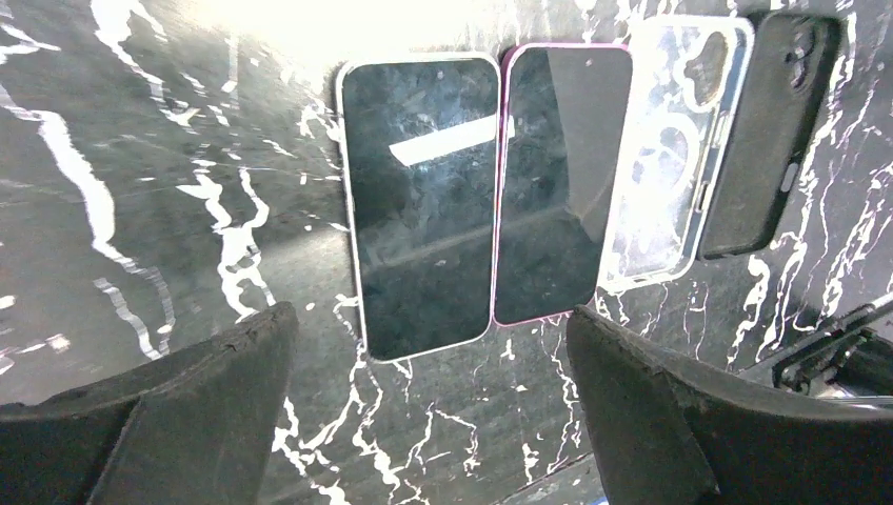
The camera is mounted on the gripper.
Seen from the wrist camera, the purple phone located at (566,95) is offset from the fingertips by 62 mm right.
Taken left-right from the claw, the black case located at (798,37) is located 215 mm right.
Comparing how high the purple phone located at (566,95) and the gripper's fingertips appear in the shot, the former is higher.
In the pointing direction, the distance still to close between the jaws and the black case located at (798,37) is 188 mm.
